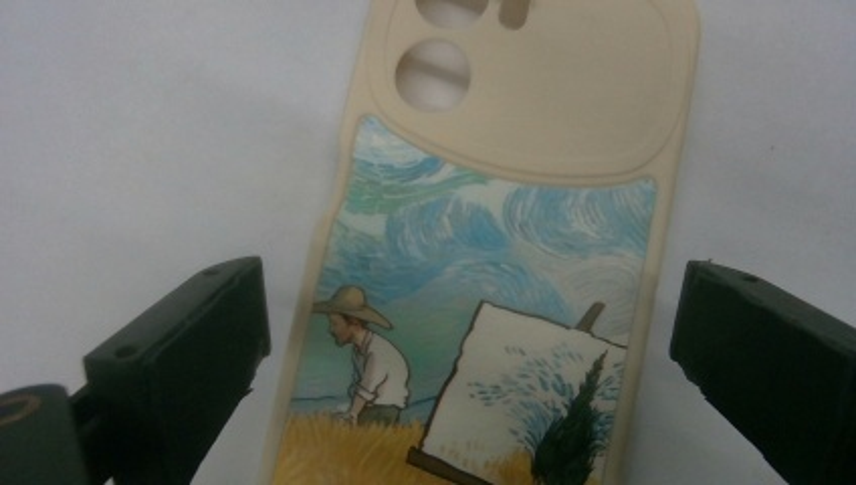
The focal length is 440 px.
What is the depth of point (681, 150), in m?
0.107
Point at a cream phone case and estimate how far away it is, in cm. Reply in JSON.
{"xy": [465, 352], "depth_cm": 9.9}
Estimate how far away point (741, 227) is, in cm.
11.4
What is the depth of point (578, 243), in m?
0.102
